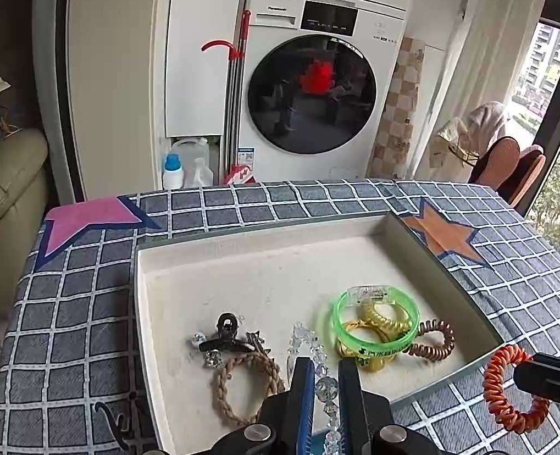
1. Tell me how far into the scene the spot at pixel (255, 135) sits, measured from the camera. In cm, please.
129.3
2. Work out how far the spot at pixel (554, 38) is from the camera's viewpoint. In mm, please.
868
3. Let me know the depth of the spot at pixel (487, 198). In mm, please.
549
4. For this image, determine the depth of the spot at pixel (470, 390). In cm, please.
23.8
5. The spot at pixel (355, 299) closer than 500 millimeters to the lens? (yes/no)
Yes
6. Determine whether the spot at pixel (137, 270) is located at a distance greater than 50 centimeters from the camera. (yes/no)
No
